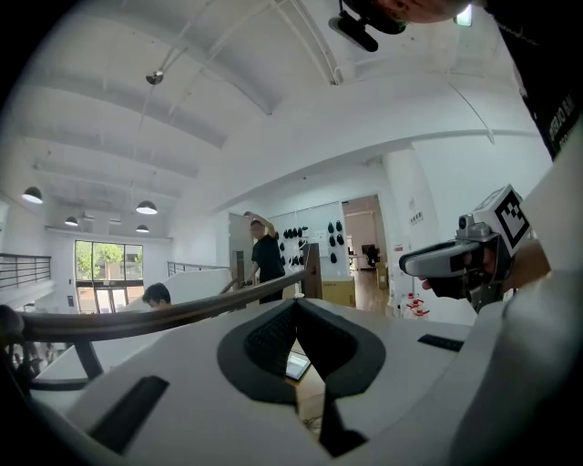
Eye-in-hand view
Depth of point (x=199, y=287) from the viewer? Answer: ~163.2 centimeters.
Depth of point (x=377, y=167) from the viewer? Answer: ~275.5 centimeters.
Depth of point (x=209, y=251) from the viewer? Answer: ~291.7 centimeters.
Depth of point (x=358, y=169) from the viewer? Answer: ~299.0 centimeters.
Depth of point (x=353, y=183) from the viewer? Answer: ~302.8 centimeters.
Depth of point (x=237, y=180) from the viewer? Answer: ~212.6 centimeters.
